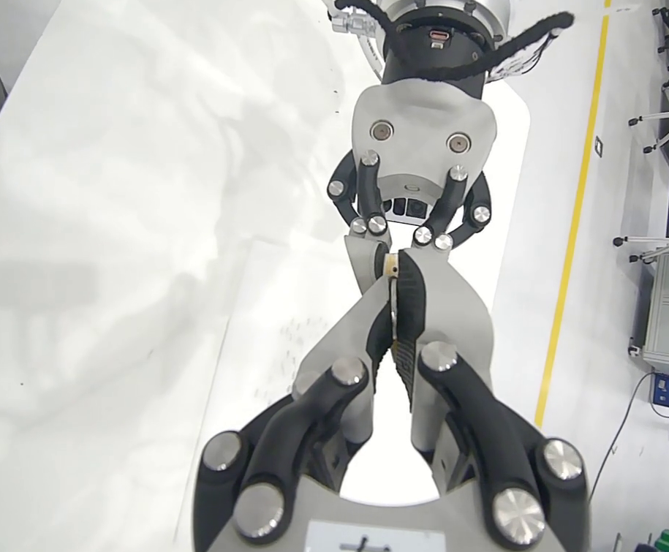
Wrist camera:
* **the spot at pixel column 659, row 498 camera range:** 3.00m
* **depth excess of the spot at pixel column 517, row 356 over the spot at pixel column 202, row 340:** 1.38m
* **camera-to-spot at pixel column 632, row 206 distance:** 2.43m
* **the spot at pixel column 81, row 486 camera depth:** 0.30m
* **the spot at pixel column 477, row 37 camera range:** 0.19m
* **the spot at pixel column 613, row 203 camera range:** 2.27m
